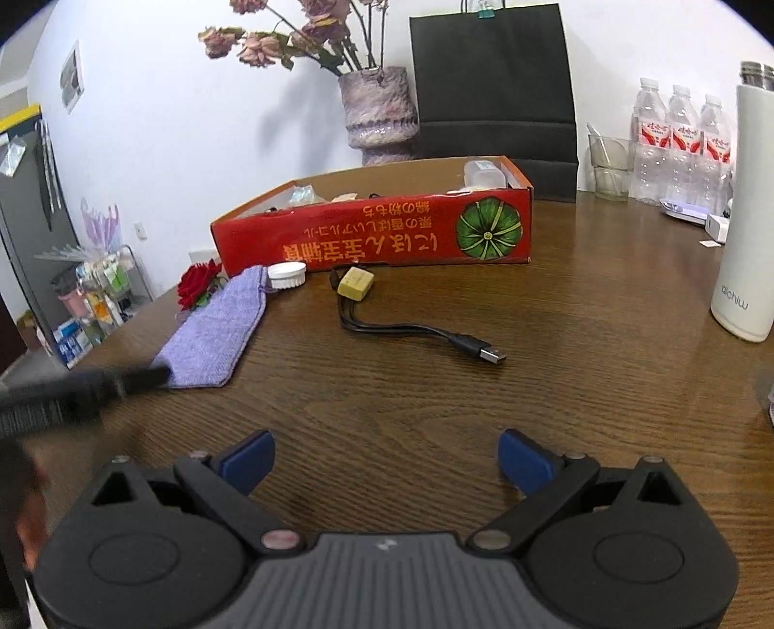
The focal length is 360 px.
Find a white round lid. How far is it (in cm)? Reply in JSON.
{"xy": [286, 272], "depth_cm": 31.8}
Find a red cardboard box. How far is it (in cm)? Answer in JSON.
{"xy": [378, 232], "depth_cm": 31.3}
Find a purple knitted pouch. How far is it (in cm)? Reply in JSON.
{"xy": [217, 329], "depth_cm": 27.5}
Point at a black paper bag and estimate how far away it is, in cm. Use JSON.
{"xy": [493, 92], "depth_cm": 42.7}
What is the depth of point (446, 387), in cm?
19.7
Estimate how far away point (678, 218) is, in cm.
39.1
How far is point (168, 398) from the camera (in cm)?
22.5
